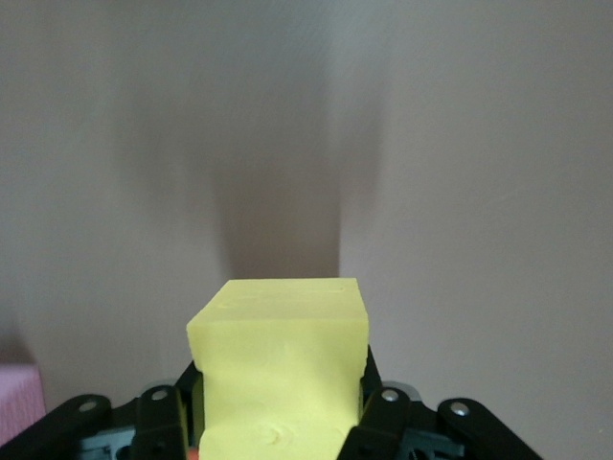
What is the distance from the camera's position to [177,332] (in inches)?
9.01

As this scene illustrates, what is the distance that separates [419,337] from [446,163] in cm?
11.0

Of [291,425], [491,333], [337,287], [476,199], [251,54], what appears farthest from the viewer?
[491,333]

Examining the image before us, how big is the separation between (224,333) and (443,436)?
7.4cm

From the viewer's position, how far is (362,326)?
0.13 m

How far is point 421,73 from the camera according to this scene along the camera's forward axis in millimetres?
201

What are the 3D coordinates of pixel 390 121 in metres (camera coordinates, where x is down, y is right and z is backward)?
(-0.063, 0.045, -0.206)

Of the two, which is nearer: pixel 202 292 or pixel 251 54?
pixel 251 54

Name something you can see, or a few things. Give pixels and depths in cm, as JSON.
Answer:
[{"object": "yellow block", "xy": [283, 364], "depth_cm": 12.9}]

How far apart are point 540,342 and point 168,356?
0.24m

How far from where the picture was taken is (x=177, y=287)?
22.2 cm

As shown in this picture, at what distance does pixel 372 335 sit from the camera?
236 mm

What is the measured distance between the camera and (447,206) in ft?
0.72

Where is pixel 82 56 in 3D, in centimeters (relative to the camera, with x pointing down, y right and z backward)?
(-9.2, -11.8, -19.1)

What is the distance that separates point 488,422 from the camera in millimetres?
101

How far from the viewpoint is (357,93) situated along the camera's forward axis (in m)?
0.20

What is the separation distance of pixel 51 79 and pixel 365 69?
0.17m

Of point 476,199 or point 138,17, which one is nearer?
point 138,17
